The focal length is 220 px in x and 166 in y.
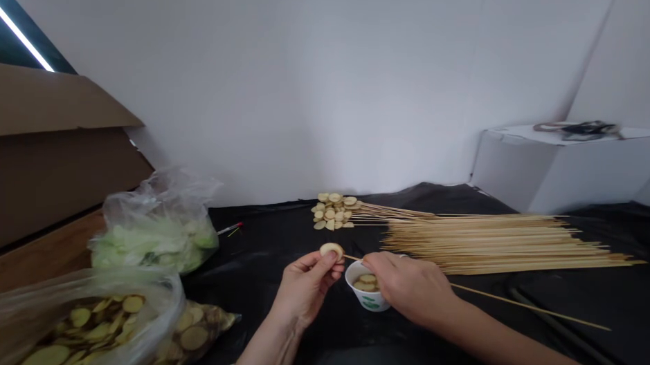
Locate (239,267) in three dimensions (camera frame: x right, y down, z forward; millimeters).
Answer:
(-185, 244, 448)

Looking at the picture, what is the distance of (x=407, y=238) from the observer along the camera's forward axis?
0.44 m

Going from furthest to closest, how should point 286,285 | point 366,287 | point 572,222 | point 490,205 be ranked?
point 490,205, point 572,222, point 366,287, point 286,285

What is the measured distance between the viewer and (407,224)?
1.630 ft

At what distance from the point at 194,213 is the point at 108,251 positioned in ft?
0.49

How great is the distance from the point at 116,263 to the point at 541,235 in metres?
0.74

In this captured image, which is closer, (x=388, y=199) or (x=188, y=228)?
(x=188, y=228)

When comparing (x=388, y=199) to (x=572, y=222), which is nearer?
(x=572, y=222)

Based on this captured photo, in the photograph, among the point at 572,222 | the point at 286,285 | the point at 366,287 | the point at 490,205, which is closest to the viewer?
the point at 286,285

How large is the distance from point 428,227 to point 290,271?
328mm

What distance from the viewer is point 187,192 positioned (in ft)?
1.48

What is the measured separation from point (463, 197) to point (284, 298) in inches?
22.99

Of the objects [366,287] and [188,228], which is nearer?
[366,287]

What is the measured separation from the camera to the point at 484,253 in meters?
0.37

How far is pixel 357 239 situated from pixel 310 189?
0.979 feet

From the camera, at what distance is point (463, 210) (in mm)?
527

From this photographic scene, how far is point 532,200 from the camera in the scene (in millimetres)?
460

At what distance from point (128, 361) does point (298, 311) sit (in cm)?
16.8

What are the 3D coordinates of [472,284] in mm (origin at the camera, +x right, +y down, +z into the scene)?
(233, 213, 310)

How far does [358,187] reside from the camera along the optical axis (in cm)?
70.3

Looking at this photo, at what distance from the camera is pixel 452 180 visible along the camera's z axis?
0.69 meters

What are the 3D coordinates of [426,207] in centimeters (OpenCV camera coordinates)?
(27.4, 9.0, 56.5)

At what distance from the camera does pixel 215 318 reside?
0.993 ft
